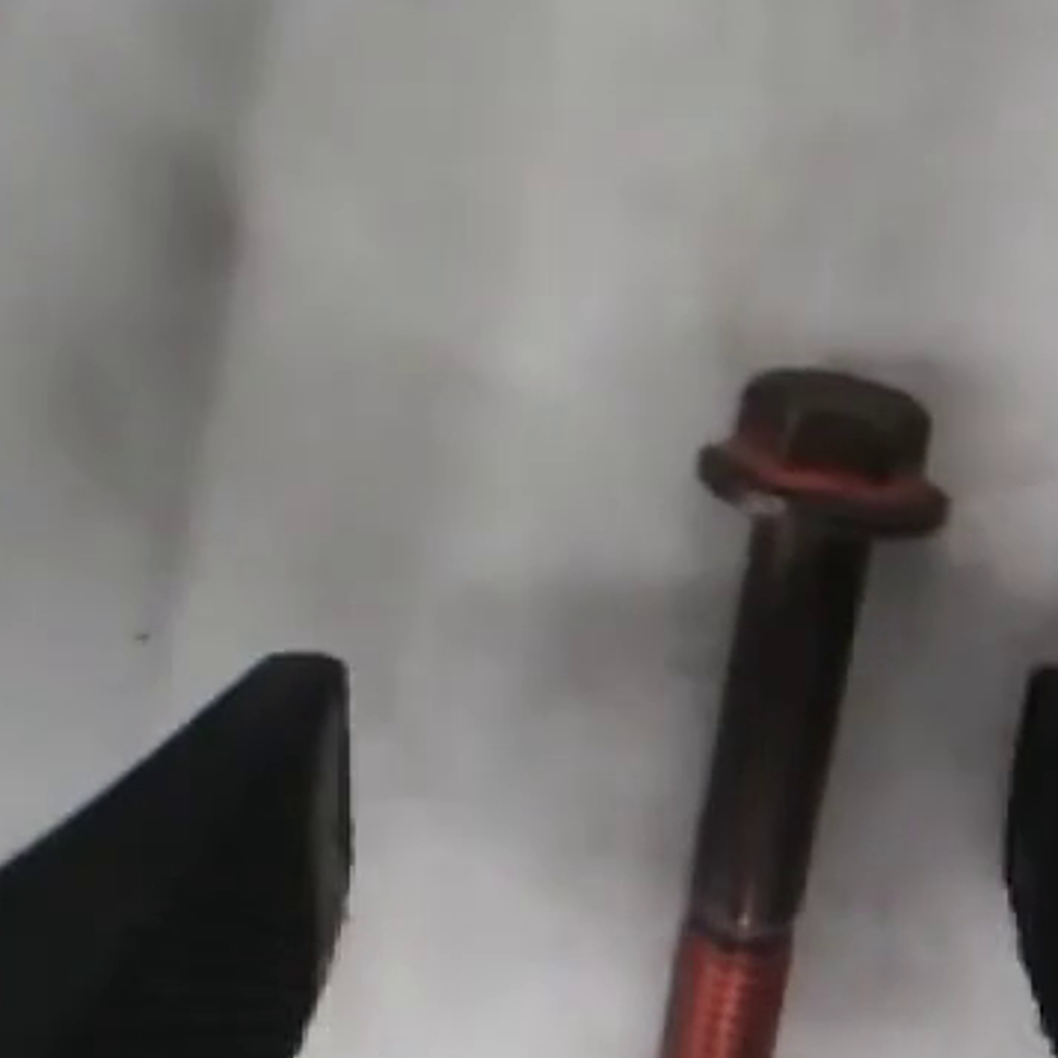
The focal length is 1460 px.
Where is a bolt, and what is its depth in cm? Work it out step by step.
Pixel: (795, 617)
Opposite edges: (779, 1028), (833, 372)
Size in pixels = sqrt((833 - 779)**2 + (1028 - 372)**2) = 658 px
Actual size ~ 5.8 cm
Depth = focal length * actual size / size in pixels = 1460 * 5.8 / 658 = 12.9 cm
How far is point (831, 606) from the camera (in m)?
0.122
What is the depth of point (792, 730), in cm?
12.3
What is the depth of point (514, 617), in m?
0.135
